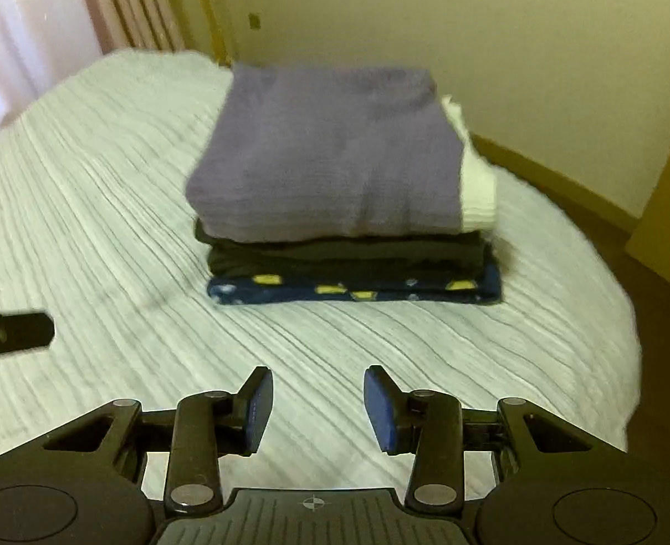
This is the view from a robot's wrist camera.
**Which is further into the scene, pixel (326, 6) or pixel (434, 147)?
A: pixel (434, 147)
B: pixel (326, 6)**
B

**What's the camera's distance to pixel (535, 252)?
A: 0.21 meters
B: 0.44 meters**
B

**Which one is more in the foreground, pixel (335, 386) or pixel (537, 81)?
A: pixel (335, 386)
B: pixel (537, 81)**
A

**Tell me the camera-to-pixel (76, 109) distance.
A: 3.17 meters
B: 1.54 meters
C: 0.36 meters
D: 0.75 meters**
D

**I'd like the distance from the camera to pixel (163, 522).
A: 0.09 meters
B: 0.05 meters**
B

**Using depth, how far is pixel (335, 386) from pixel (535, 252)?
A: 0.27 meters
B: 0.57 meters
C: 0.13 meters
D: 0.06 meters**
A

